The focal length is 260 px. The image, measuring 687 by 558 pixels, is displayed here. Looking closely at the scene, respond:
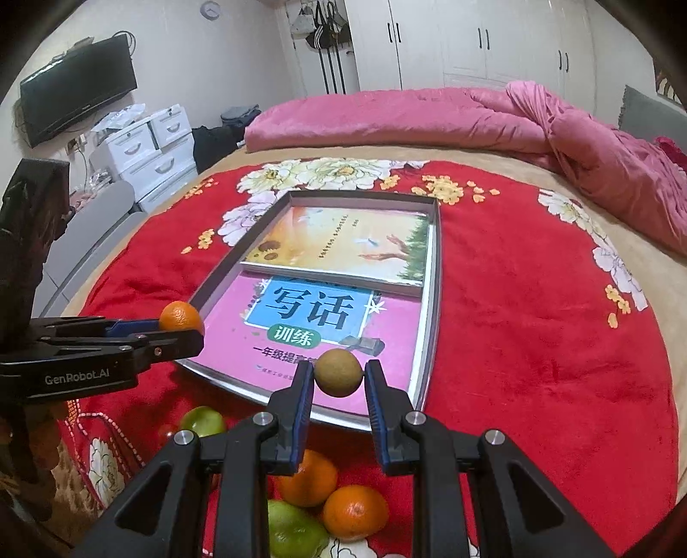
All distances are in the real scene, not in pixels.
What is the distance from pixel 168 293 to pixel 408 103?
0.757m

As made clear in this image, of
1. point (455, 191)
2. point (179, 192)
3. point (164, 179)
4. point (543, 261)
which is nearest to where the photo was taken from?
point (543, 261)

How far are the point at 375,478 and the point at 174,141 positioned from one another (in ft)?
5.570

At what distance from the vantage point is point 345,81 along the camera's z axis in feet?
7.725

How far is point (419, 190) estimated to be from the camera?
0.378 m

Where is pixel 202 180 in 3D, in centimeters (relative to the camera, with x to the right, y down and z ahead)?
(-37.8, -32.8, 59.6)

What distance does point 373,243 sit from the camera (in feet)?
0.978

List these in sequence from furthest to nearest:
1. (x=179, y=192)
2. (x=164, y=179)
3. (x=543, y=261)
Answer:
(x=164, y=179) > (x=179, y=192) > (x=543, y=261)

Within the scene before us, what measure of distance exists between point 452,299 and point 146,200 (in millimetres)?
1473

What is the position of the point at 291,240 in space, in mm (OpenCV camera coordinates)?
(-62, -75, 320)

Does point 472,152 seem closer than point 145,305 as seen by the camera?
No

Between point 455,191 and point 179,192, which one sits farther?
point 179,192

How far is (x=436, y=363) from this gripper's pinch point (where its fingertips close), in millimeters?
100

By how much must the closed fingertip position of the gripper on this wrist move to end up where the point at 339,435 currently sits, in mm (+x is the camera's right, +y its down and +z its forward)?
(-2, 60, 42)

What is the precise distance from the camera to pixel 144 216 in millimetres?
1014

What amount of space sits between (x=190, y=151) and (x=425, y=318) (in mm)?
1679

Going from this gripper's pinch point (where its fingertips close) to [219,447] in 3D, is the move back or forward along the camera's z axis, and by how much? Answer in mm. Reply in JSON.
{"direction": "back", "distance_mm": 65}

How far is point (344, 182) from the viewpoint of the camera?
42.7cm

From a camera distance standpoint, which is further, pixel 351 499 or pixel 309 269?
pixel 309 269

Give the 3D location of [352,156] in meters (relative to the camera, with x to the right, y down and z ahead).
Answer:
(0.027, -0.340, 0.558)

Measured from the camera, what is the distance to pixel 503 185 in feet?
1.171

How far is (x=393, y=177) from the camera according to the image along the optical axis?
41.5 centimetres

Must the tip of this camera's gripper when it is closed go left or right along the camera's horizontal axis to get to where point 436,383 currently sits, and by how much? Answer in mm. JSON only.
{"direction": "right", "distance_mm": 71}

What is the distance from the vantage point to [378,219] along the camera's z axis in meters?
0.335

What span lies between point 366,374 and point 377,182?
0.389 m

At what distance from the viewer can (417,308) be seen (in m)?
0.237

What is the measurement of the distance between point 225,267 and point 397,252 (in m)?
0.196
